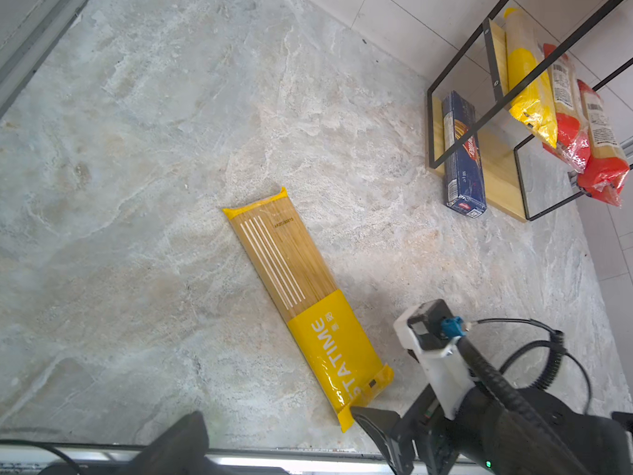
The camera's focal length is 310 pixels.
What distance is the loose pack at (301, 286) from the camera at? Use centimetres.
36.9 cm

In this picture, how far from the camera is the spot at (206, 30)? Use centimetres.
48.1 cm

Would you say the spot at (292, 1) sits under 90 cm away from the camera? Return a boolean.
true

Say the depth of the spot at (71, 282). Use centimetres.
31.3 cm

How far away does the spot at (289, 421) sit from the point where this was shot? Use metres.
0.334 m

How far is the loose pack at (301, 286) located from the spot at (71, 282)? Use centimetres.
21.2 cm

